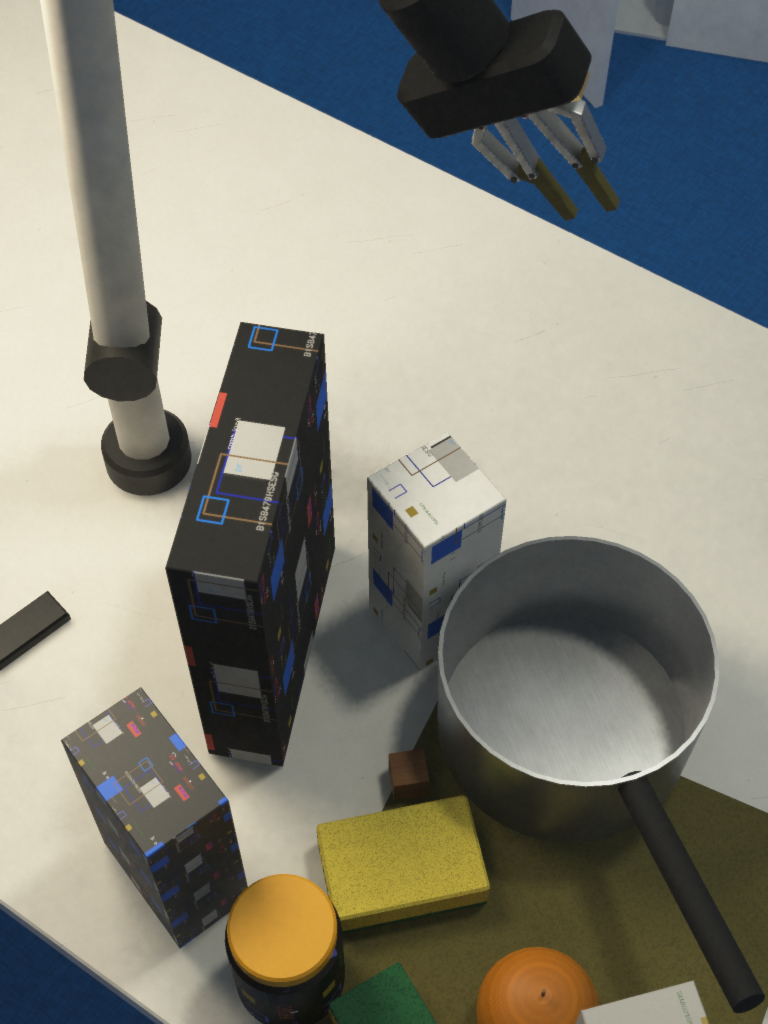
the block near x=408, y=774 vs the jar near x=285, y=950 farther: The block
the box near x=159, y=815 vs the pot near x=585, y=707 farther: The pot
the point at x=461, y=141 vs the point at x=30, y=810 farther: The point at x=461, y=141
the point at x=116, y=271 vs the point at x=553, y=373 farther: The point at x=553, y=373
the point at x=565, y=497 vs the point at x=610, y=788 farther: The point at x=565, y=497
